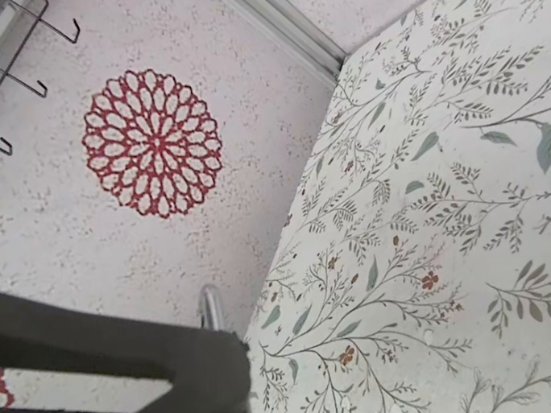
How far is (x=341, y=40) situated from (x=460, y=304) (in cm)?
51.7

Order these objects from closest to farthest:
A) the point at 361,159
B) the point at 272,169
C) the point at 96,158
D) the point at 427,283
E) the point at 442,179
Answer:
the point at 427,283 → the point at 442,179 → the point at 361,159 → the point at 96,158 → the point at 272,169

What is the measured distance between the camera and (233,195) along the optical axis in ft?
2.32

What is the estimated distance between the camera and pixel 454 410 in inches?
12.18

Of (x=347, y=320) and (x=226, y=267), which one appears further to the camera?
(x=226, y=267)

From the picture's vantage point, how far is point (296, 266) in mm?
571

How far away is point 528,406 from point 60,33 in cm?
58.0

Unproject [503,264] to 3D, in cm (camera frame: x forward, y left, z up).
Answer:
(33.3, -14.4, -3.5)

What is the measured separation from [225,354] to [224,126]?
0.62 m

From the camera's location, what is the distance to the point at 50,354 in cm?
10.3

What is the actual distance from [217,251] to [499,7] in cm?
40.0

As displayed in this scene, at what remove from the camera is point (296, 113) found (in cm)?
77.6

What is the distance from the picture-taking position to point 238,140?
72.3 cm

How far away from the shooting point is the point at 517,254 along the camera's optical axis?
328 mm

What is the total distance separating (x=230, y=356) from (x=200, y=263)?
22.22 inches

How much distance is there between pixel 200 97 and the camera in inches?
27.82

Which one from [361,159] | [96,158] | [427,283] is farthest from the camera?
[96,158]

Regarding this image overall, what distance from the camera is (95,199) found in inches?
24.39

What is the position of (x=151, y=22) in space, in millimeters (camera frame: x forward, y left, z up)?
(688, 152, 208)

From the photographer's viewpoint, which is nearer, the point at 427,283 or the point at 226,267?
the point at 427,283

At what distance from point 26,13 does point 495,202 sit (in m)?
0.50

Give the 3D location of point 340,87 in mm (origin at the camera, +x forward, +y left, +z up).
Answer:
(700, -84, 140)

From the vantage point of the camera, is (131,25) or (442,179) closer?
(442,179)
